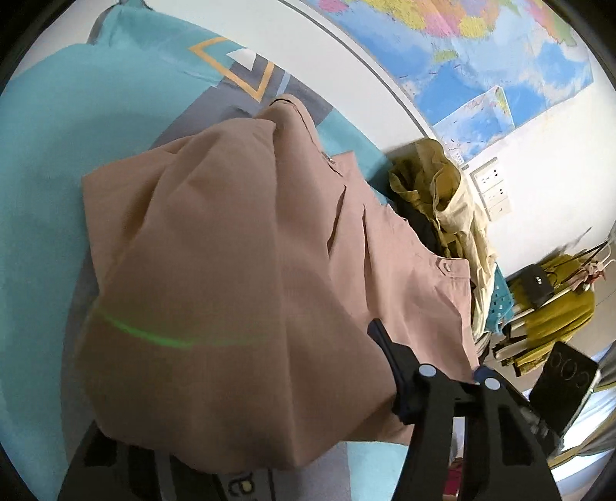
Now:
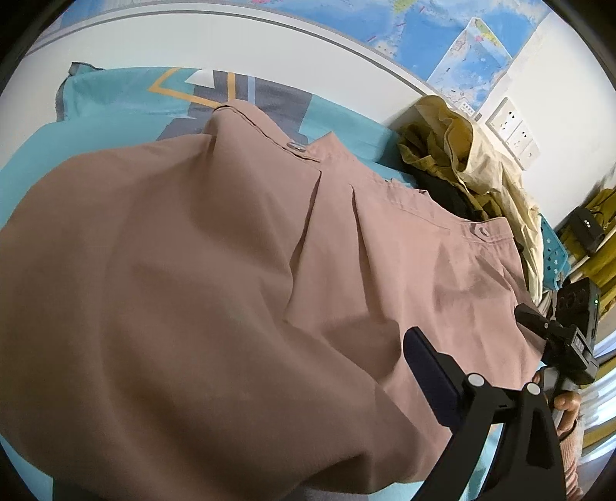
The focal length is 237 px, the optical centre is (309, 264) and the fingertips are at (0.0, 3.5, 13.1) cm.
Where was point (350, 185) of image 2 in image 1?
[362, 203]
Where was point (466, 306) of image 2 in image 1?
[426, 321]
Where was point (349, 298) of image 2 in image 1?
[357, 292]
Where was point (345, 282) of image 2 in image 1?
[355, 280]
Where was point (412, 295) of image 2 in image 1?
[393, 303]
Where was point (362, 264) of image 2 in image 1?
[365, 270]
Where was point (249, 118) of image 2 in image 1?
[303, 120]
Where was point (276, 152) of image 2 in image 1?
[318, 158]
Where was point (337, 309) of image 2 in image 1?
[350, 298]
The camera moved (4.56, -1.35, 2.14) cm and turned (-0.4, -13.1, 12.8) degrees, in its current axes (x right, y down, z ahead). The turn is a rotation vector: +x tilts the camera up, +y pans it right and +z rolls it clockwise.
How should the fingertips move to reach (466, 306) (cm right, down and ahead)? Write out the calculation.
In image 1: (426, 321)
Lens distortion: too large to triangulate
Depth by eye ≈ 15.7 cm
Right of the camera ≈ 12.5 cm
Down from the camera ≈ 3.3 cm
Offset = (right, down, depth) − fingertips = (12.5, 3.3, 15.7) − (0.0, 3.5, 13.1) = (12.5, -0.2, 2.6) cm
Would the fingertips close on that exact spot? no
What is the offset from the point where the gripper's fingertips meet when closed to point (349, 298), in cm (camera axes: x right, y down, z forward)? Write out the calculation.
In image 1: (357, 292)
Lens distortion: small
Corrected for the turn = (357, 292) rotated by (0.4, 13.1, -12.8) degrees = (422, 274)
Parallax in x = 422 − 349 = 73 px
Pixels from centre = 422 − 309 = 113 px
Depth = (focal length × move right − pixels from centre × move ahead) ÷ parallax = (237 × 4.56 − 113 × 2.14) ÷ 73 = (1080.72 − 241.82) ÷ 73 = 838.9 ÷ 73 = 11.5 cm
Right of the camera = (x − centre x) × depth ÷ focal length = (349 − 309) × 11.5 ÷ 237 = 1.9 cm
Down from the camera = (y − centre y) × depth ÷ focal length = (298 − 264) × 11.5 ÷ 237 = 1.6 cm
Offset = (right, down, depth) − fingertips = (1.9, 1.6, 11.5) − (0.0, 3.5, 13.1) = (1.9, -1.9, -1.6) cm
Would the fingertips close on that exact spot? no
